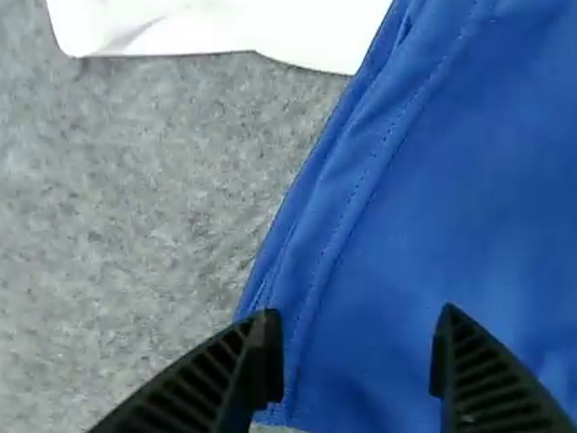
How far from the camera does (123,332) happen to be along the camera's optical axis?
22.0cm

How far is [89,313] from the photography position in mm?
217

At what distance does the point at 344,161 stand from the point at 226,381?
3.48 inches

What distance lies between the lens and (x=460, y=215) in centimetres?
18.9

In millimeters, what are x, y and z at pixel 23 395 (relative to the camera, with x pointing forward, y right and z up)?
(232, -98, -66)

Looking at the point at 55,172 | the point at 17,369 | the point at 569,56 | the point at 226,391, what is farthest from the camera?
the point at 17,369

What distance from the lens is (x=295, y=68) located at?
0.181 meters

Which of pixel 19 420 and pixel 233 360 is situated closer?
pixel 233 360

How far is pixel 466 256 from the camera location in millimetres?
194

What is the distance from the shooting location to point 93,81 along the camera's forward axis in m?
0.184

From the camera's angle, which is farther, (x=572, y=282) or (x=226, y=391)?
(x=572, y=282)

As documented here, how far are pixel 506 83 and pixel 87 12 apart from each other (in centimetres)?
11.8

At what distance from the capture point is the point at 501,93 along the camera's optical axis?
6.80 inches

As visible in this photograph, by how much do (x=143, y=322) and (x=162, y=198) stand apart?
48 mm

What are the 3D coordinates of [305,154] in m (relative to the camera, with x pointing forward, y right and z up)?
(0.192, 0.005, 0.019)

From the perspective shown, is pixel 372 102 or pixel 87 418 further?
pixel 87 418

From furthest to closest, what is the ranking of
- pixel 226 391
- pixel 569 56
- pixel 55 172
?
pixel 55 172 > pixel 569 56 > pixel 226 391

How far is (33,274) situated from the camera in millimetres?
211

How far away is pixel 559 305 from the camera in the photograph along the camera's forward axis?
0.199 metres

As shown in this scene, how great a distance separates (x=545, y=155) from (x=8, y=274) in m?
0.176

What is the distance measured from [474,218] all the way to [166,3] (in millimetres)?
110

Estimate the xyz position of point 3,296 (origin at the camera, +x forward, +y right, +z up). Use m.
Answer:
(0.215, -0.097, -0.027)
